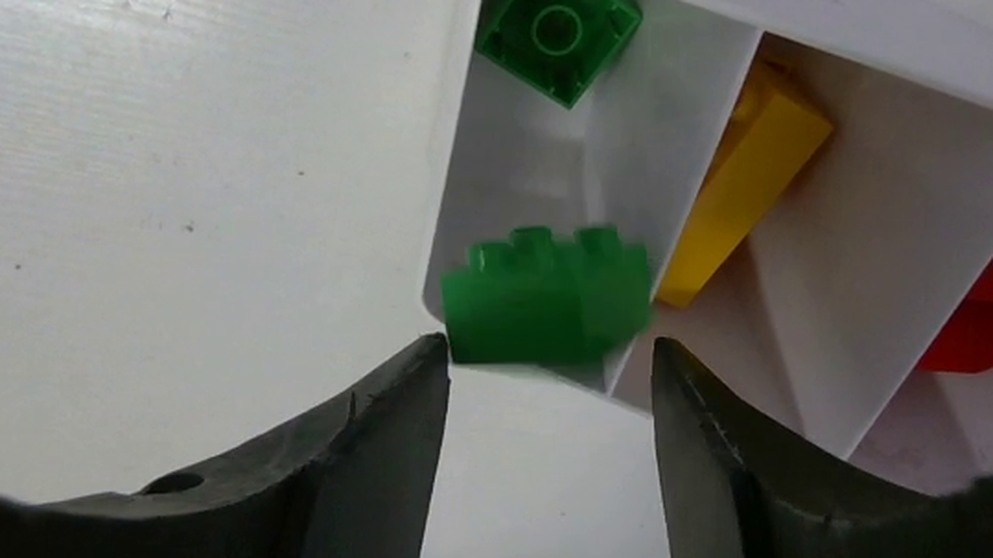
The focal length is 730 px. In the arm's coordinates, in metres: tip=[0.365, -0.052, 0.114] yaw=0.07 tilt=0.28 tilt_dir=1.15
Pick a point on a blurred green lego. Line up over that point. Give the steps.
Blurred green lego: at (540, 297)
Going straight down, the gripper lands at: (547, 350)
Gap right in the picture ≈ 0.000 m
Gap up in the picture ≈ 0.013 m
Picture right, in the arm's axes = (cos(yaw), sin(yaw)) = (cos(0.07), sin(0.07)) = (0.998, 0.070)
Picture up, in the arm's axes = (-sin(yaw), cos(yaw)) = (-0.070, 0.998)
Move = gap right × picture right + gap up × picture up = 0.000 × (0.998, 0.070) + 0.013 × (-0.070, 0.998) = (-0.001, 0.013) m
Goal = tip + move = (0.365, -0.052) + (-0.001, 0.013) = (0.364, -0.039) m
Distance to move = √((-0.001)² + 0.013²) = 0.013 m
Lined up before the move (within 0.02 m)? 0.013 < 0.02, so yes
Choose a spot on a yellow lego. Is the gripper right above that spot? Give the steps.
Yellow lego: at (743, 183)
Going straight down, the gripper lands at: (547, 350)
Gap right in the picture ≈ 0.054 m
Gap up in the picture ≈ 0.011 m
Picture right, in the arm's axes = (cos(yaw), sin(yaw)) = (cos(0.07), sin(0.07)) = (0.998, 0.070)
Picture up, in the arm's axes = (-sin(yaw), cos(yaw)) = (-0.070, 0.998)
Move = gap right × picture right + gap up × picture up = 0.054 × (0.998, 0.070) + 0.011 × (-0.070, 0.998) = (0.053, 0.015) m
Goal = tip + move = (0.365, -0.052) + (0.053, 0.015) = (0.418, -0.037) m
Distance to move = √(0.053² + 0.015²) = 0.055 m
Lined up (within 0.02 m)? 0.055 ≥ 0.02, so no
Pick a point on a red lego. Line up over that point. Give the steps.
Red lego: at (979, 321)
Going straight down, the gripper lands at: (547, 350)
Gap right in the picture ≈ 0.104 m
Gap up in the picture ≈ -0.010 m (measured in the arm's xy plane; from this camera angle, the point appears above the landing spot)
Picture right, in the arm's axes = (cos(yaw), sin(yaw)) = (cos(0.07), sin(0.07)) = (0.998, 0.070)
Picture up, in the arm's axes = (-sin(yaw), cos(yaw)) = (-0.070, 0.998)
Move = gap right × picture right + gap up × picture up = 0.104 × (0.998, 0.070) + (-0.010) × (-0.070, 0.998) = (0.104, -0.003) m
Goal = tip + move = (0.365, -0.052) + (0.104, -0.003) = (0.469, -0.055) m
Distance to move = √(0.104² + (-0.003)²) = 0.104 m
Lined up before the move (within 0.02 m)? 0.104 ≥ 0.02, so no
